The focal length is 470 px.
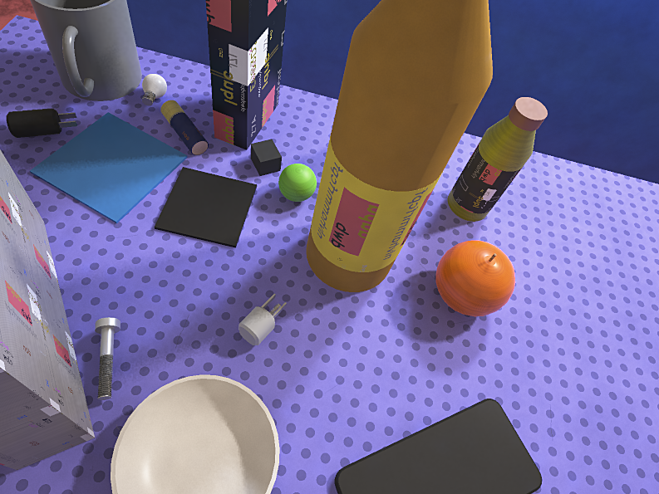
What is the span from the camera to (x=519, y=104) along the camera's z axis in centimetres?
42.2

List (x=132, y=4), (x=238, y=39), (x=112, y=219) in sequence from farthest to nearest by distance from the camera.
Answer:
1. (x=132, y=4)
2. (x=112, y=219)
3. (x=238, y=39)

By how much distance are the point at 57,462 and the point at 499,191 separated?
45.0cm

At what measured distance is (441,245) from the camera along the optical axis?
0.502m

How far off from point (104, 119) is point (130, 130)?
3.3 centimetres

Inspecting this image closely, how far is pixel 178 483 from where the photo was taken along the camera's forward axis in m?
0.343

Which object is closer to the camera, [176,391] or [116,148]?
[176,391]

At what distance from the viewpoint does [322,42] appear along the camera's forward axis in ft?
2.767

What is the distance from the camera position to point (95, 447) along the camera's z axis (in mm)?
350

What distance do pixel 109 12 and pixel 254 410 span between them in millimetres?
405

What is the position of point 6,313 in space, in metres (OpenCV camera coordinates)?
(-0.169, 0.035, 0.247)

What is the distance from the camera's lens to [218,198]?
0.484 meters

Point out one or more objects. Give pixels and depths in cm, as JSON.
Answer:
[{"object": "block", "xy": [266, 157], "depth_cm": 49.9}, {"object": "bolt", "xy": [106, 354], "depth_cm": 37.4}, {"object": "bottle", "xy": [497, 160], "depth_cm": 44.9}, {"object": "battery", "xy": [184, 128], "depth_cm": 50.6}]

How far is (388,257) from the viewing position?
16.21 inches

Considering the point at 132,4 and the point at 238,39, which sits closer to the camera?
the point at 238,39

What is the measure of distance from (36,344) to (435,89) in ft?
0.905

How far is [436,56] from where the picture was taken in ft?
0.814

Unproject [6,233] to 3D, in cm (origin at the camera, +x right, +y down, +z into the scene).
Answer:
(-20.5, -0.8, 29.9)
